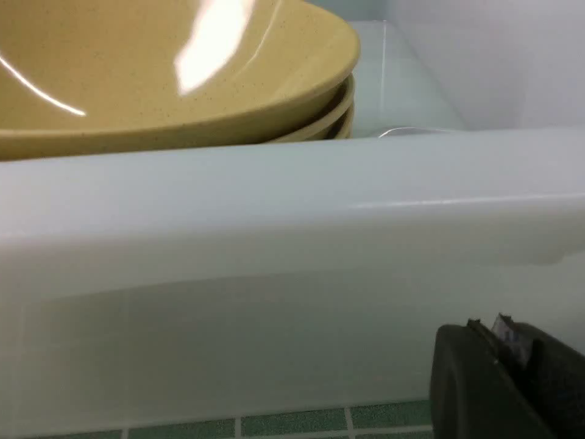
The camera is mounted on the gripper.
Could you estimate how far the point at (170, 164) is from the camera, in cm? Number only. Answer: 13.6
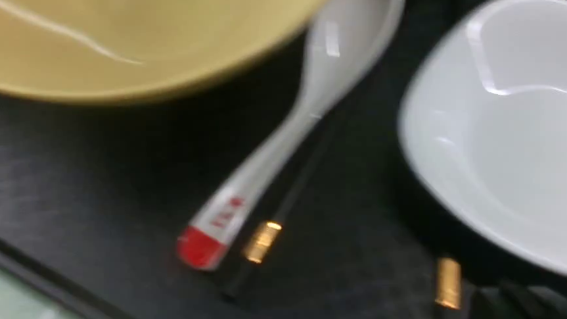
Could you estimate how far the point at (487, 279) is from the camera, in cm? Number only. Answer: 24.9
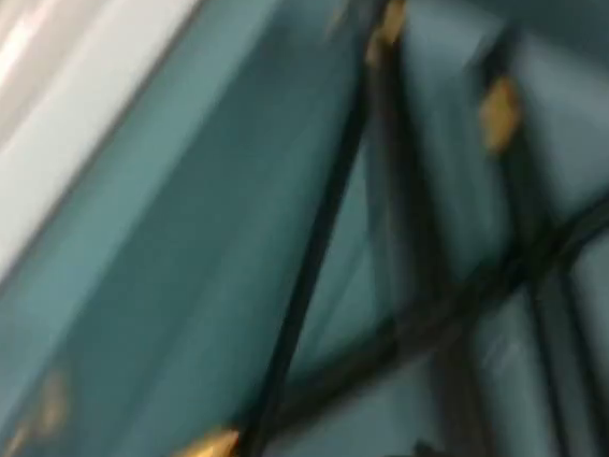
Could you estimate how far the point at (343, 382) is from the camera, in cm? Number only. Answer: 30.3
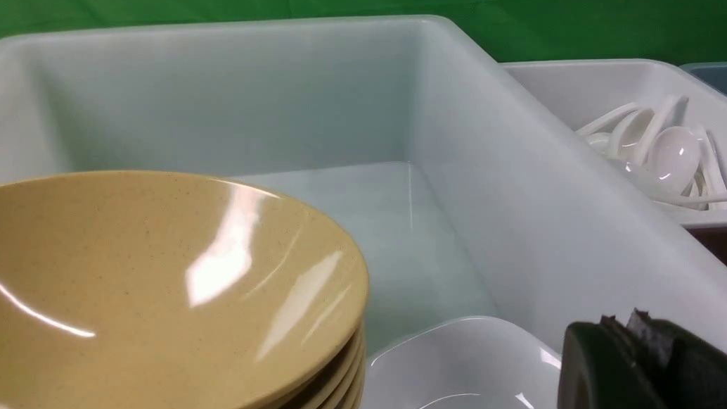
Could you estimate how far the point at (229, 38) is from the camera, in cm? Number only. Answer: 58.5
